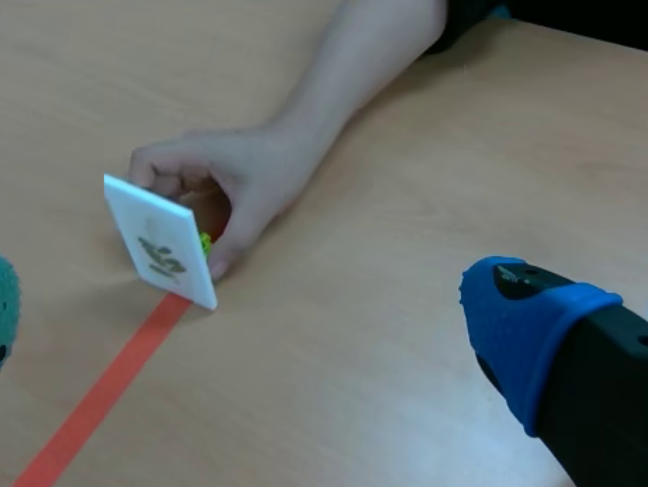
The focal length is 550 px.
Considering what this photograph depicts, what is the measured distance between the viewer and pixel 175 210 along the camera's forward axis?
307 millimetres

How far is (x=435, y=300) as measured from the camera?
1.281ft

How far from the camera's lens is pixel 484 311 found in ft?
0.350

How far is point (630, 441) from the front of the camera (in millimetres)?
74

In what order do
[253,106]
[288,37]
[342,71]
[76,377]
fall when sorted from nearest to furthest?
[76,377] < [342,71] < [253,106] < [288,37]

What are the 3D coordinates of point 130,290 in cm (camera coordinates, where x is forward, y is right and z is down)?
(38.7, -14.0, 3.4)

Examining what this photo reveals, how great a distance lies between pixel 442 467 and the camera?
32.3cm

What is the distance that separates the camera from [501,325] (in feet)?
0.333

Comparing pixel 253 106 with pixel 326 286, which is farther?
pixel 253 106

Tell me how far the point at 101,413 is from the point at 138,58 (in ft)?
1.215

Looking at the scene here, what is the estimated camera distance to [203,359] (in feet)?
1.173

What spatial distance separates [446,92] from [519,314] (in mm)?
465

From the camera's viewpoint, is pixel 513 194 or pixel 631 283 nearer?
pixel 631 283

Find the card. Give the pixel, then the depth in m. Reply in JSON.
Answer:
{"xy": [160, 242], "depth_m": 0.339}

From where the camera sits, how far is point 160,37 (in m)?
0.573

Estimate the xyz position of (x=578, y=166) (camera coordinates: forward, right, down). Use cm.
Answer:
(47.3, 21.2, -6.4)

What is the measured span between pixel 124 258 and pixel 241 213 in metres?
0.102

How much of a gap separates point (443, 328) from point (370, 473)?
0.110 m
